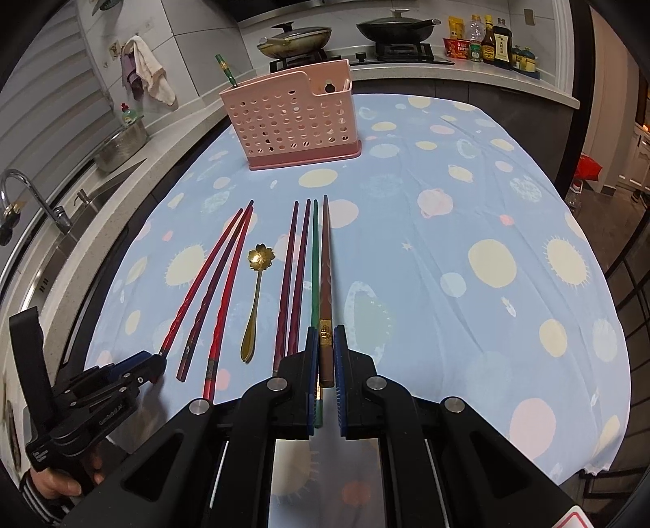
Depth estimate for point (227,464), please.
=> The camera sees point (227,464) at a depth of 41 millimetres.
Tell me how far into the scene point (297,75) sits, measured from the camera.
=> From the lens, point (297,75) is about 241 millimetres away.
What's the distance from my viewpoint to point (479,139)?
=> Along the camera's viewing axis, point (479,139) is 328 millimetres out.
